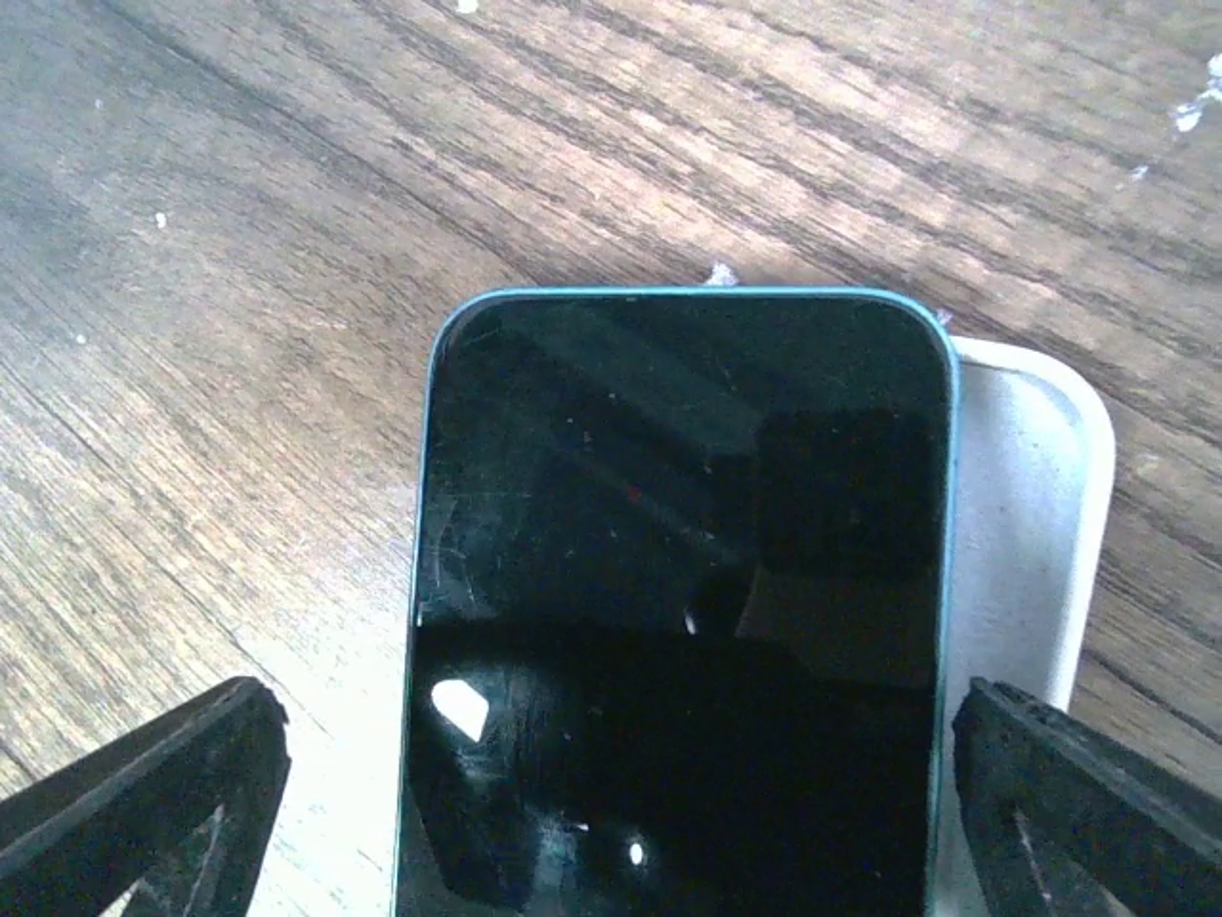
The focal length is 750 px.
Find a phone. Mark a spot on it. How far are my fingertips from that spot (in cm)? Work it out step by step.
Where the fingertips would meet: pixel (619, 727), depth ~ 9.5 cm
Phone: pixel (673, 696), depth ~ 9.6 cm
Ahead = object depth - fingertip depth = 9.6 - 9.5 = 0.1 cm
Right of the fingertips ~ 0.7 cm
Down from the fingertips ~ -0.4 cm
Straight-line distance = sqrt(ahead**2 + right**2 + down**2) = sqrt(0.1**2 + 0.7**2 + (-0.4)**2) = 0.8 cm
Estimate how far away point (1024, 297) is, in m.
0.106
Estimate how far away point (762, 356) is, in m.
0.095
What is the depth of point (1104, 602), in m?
0.102
